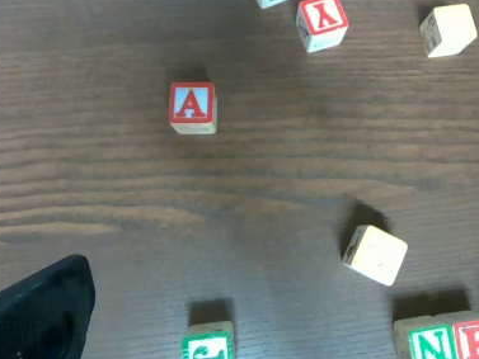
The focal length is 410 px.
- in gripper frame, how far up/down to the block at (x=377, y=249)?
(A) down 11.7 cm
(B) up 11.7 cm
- A
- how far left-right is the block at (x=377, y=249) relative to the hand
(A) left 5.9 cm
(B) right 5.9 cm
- B
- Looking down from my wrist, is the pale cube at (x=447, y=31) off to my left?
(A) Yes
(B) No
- B
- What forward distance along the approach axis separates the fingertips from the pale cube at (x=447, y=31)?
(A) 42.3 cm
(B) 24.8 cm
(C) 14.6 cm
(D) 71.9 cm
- B
